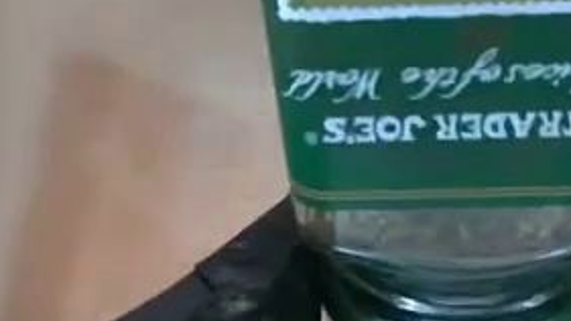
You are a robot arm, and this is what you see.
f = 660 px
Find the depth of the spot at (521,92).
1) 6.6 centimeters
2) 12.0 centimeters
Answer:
1
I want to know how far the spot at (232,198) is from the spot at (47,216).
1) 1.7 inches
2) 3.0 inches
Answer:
1
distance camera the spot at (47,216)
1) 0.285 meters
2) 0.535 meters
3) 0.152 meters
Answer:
3
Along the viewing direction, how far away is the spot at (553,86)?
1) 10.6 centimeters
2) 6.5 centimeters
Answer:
2
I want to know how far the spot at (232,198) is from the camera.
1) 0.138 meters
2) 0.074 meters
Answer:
1
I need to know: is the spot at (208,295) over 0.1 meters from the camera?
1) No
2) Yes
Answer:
1
